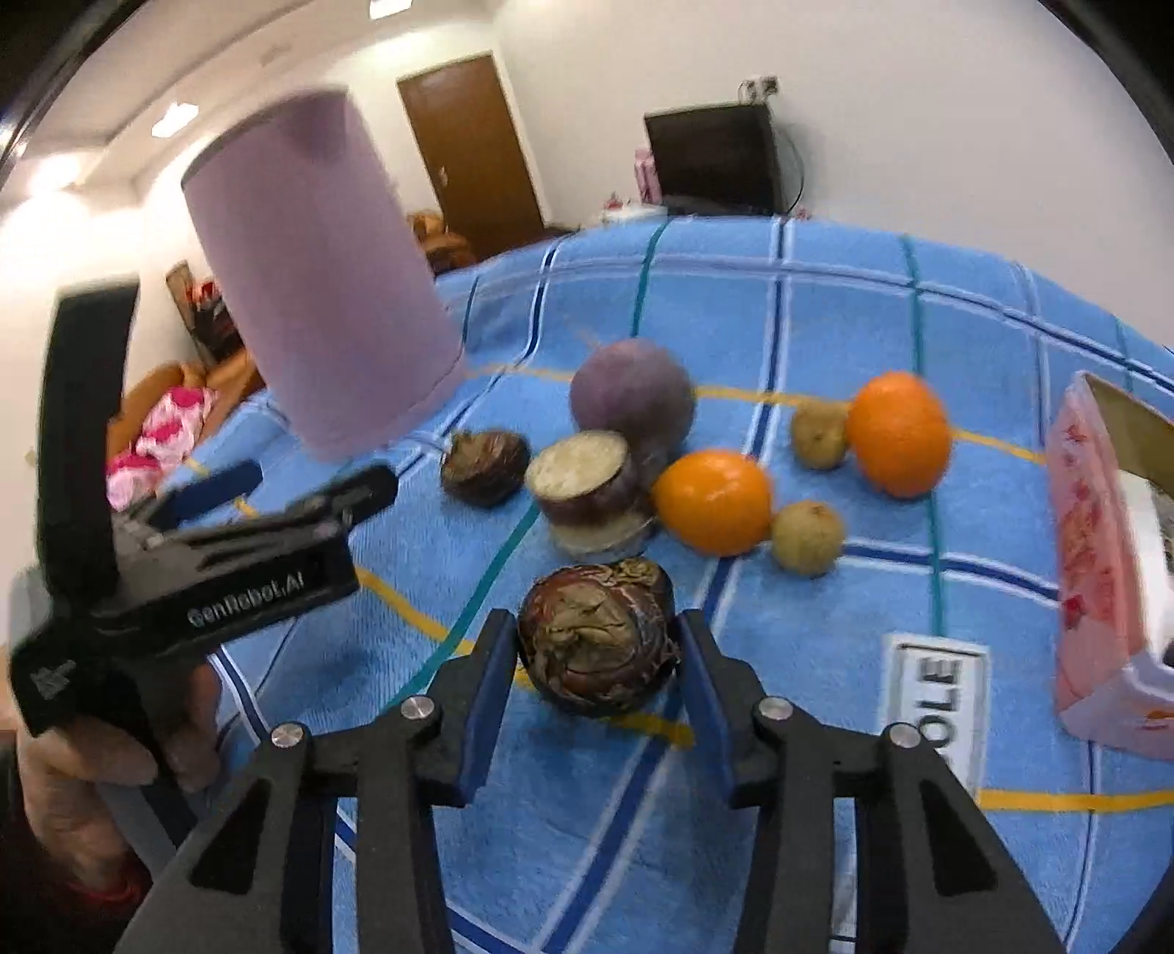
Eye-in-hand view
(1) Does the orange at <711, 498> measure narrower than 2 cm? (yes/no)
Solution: no
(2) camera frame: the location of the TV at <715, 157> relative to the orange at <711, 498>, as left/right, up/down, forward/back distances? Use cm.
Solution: 44.0 cm to the right, 135.1 cm up, 117.5 cm forward
